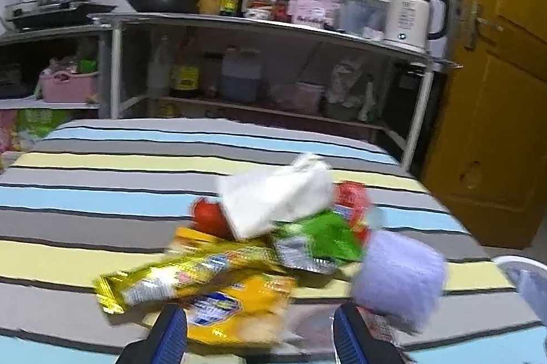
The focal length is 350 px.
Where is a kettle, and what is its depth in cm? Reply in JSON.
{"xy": [407, 23], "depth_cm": 85.3}
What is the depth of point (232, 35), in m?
1.23
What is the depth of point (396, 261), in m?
0.22
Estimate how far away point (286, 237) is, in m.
0.24
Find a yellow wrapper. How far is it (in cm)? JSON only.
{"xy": [187, 275], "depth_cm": 20.3}
